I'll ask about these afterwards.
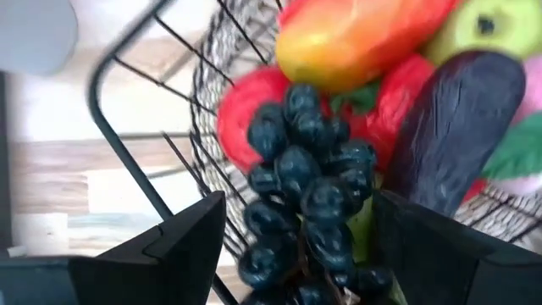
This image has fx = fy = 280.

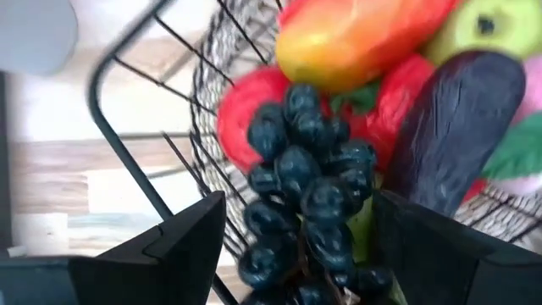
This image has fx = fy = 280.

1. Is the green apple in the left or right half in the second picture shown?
right
